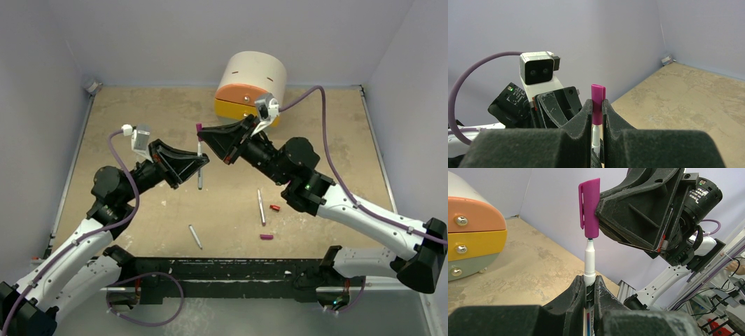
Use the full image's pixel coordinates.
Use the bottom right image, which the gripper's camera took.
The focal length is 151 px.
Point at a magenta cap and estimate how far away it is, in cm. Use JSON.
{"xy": [589, 208], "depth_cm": 10.5}
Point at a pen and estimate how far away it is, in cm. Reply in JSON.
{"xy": [589, 260], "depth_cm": 11.8}
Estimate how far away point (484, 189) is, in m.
0.63
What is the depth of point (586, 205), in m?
0.10
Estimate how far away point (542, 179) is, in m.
0.80
